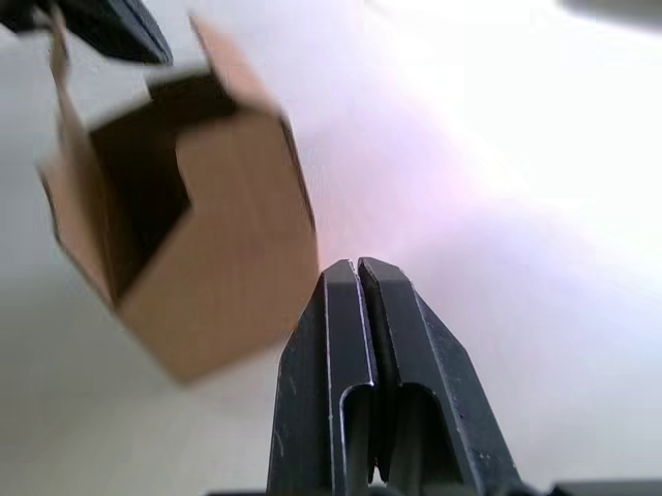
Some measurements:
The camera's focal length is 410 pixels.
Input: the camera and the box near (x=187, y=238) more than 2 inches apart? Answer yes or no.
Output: Yes
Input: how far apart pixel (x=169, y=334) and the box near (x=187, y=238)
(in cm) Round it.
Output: Roughly 4 centimeters
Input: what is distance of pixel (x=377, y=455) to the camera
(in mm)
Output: Roughly 65 millimeters
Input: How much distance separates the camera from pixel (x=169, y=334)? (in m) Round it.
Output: Roughly 0.14 meters
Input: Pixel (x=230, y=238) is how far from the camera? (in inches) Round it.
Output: Roughly 5 inches
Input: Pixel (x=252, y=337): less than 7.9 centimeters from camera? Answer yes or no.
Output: No
